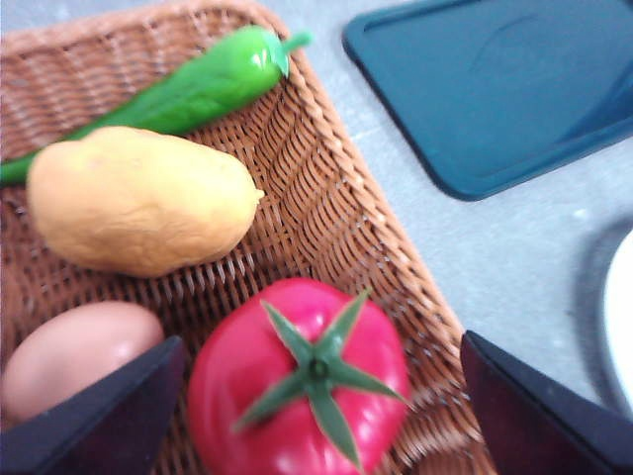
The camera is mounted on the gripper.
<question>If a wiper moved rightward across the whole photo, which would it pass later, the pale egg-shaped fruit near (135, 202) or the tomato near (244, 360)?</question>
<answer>The tomato.</answer>
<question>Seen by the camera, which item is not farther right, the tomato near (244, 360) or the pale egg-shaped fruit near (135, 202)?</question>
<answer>The pale egg-shaped fruit.</answer>
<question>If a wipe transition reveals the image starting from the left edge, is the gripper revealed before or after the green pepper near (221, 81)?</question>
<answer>After.</answer>
